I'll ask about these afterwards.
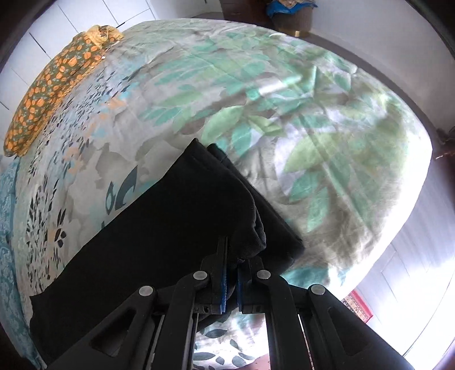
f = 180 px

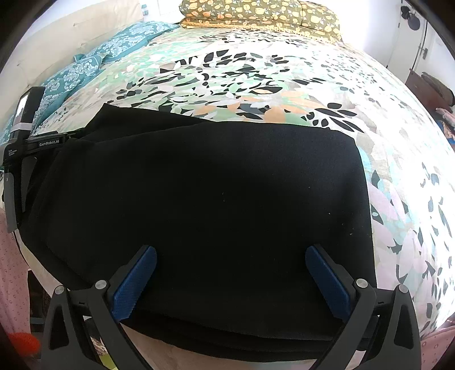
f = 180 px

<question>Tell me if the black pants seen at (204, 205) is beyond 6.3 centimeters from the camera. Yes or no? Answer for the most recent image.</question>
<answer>yes</answer>
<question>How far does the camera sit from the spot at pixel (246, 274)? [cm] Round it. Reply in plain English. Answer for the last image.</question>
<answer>The range from the camera to the spot at pixel (246, 274) is 10 centimeters.</answer>
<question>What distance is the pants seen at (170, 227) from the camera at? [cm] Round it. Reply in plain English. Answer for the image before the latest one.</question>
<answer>The depth of the pants seen at (170, 227) is 14 centimeters.</answer>
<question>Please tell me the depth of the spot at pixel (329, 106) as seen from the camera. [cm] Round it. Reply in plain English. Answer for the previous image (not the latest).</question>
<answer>From the lens, the spot at pixel (329, 106) is about 16 centimeters away.</answer>
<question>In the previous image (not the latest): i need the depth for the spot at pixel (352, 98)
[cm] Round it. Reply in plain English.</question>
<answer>The spot at pixel (352, 98) has a depth from the camera of 16 centimeters.</answer>
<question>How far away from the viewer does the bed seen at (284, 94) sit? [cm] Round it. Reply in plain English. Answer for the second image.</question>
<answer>The image puts the bed seen at (284, 94) at a depth of 23 centimeters.</answer>
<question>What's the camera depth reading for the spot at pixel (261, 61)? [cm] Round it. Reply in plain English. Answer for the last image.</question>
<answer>The spot at pixel (261, 61) appears at a camera distance of 32 centimeters.</answer>
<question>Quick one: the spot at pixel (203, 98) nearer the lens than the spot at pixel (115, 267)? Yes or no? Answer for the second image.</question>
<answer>no</answer>
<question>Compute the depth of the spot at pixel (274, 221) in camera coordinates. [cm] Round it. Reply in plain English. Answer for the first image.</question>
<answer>The spot at pixel (274, 221) sits 13 centimeters from the camera.</answer>
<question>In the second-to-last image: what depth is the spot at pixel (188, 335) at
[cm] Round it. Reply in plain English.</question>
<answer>The spot at pixel (188, 335) has a depth from the camera of 4 centimeters.</answer>
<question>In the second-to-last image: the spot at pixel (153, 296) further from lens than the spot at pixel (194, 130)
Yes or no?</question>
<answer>no</answer>
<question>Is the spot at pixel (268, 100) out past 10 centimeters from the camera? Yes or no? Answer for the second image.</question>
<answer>yes</answer>
